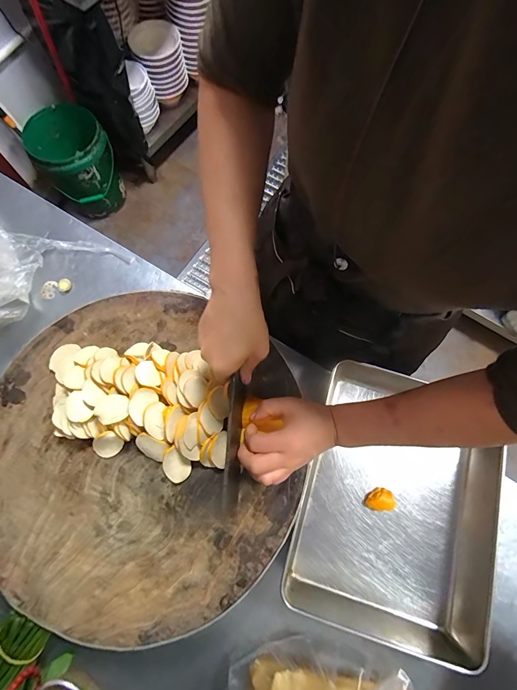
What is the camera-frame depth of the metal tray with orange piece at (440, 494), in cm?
49.9
